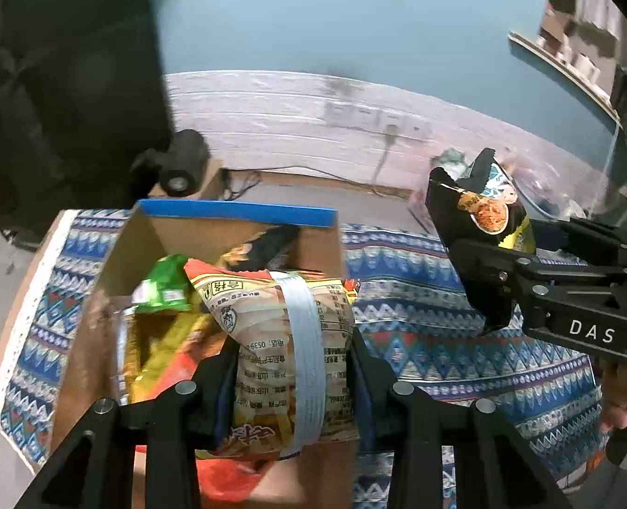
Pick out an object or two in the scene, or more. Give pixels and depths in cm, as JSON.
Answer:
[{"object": "orange snack bag", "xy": [281, 346], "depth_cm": 9.1}, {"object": "blue patterned cloth", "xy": [434, 318], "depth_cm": 33.6}, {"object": "open cardboard box", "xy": [239, 216], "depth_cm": 29.0}, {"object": "small carton", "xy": [213, 181], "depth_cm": 85.2}]

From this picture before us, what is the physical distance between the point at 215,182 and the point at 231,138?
0.517 ft

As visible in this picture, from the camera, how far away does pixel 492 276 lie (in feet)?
0.41

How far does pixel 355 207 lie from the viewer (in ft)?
3.19

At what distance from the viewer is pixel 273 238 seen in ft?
0.88

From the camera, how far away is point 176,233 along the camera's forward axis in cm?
30.9

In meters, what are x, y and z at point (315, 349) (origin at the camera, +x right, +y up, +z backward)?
(0.001, -0.032, -0.092)

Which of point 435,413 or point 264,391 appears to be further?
point 264,391

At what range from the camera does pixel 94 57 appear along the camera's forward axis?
1.143 feet

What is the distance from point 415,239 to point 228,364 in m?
0.35

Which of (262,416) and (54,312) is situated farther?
(54,312)

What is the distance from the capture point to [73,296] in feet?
0.96

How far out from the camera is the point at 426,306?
0.34 m

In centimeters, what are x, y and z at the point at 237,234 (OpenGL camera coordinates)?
(-8.4, 2.2, -31.0)

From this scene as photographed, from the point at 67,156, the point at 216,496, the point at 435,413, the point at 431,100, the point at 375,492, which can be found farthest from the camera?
the point at 431,100

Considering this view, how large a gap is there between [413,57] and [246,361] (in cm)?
85.1

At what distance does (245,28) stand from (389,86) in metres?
0.44

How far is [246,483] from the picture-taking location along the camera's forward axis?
0.580ft
